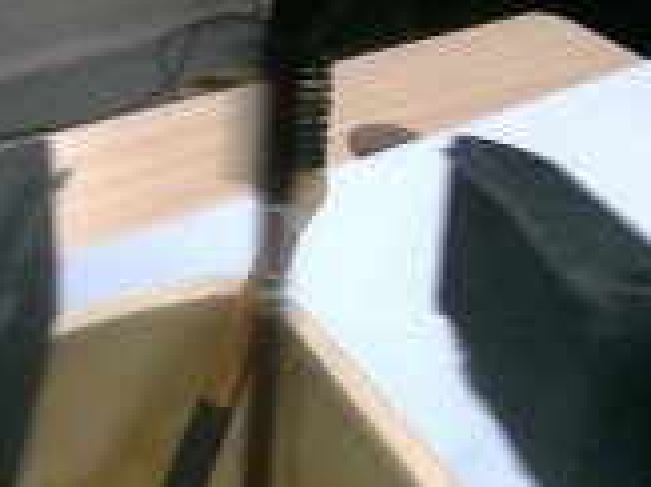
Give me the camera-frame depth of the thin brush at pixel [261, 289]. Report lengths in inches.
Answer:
6.6in
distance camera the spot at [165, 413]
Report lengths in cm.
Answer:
18.1cm
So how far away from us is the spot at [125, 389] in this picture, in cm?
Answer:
17.1cm
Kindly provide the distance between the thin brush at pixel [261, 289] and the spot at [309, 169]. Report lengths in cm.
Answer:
2.5cm
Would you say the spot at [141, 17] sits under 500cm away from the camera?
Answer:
yep
